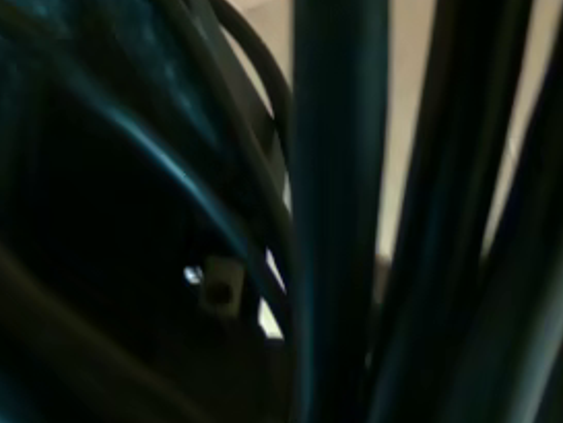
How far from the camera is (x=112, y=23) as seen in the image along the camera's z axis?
0.104 metres

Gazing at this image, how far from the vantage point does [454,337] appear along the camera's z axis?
2.63 inches

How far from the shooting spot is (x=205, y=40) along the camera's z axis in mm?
106

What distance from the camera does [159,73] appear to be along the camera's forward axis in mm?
108

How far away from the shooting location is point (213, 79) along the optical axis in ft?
0.359

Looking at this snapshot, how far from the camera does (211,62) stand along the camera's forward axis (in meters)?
0.108

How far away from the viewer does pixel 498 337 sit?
66 millimetres
